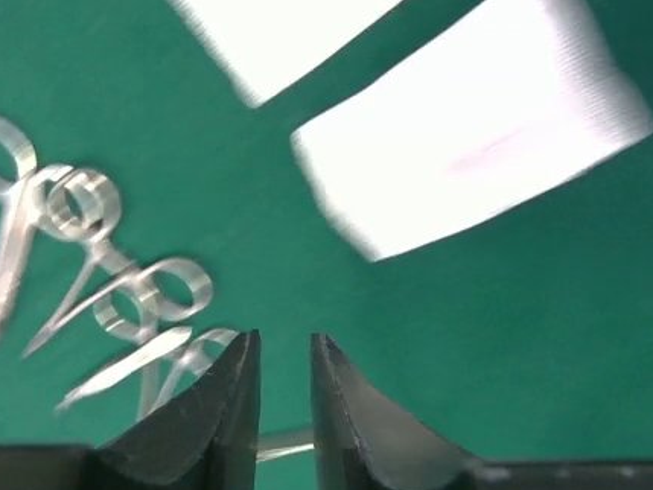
The camera's distance to the spot at pixel 548,346 comes out to 184 millimeters.
The distance from the camera to the spot at pixel 134,461 is 71 millimeters.
Seen from the camera, the spot at pixel 633,299 lies at a depth of 167 millimeters.
The extra depth of the spot at pixel 11,264 over the spot at pixel 612,393 is 50 millimeters.
Seen from the camera, the spot at pixel 3,93 lies at a depth of 190 millimeters.
The scene depth at the spot at pixel 140,136 is 184 millimeters.
